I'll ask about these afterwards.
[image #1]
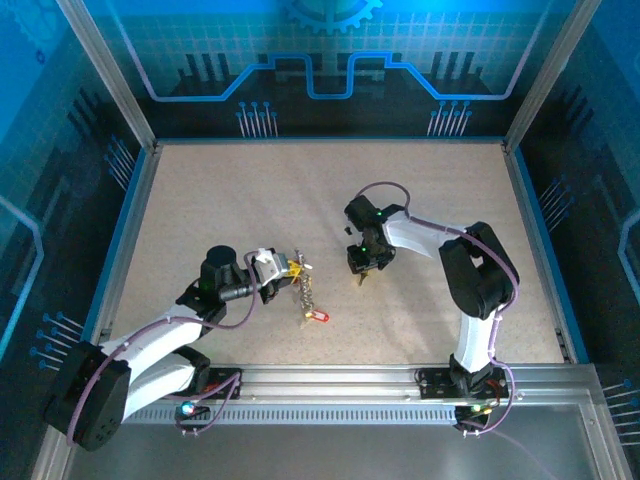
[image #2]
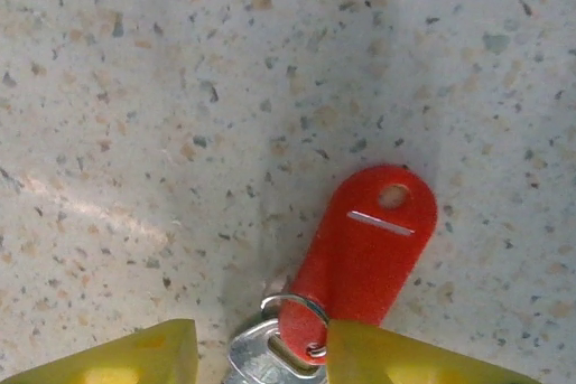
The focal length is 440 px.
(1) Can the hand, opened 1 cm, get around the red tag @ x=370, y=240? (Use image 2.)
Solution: nope
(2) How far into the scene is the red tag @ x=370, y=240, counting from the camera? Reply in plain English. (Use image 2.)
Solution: Estimated at 8.8 cm.
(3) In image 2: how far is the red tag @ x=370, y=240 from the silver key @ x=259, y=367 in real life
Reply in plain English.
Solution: They're about 4.4 cm apart.
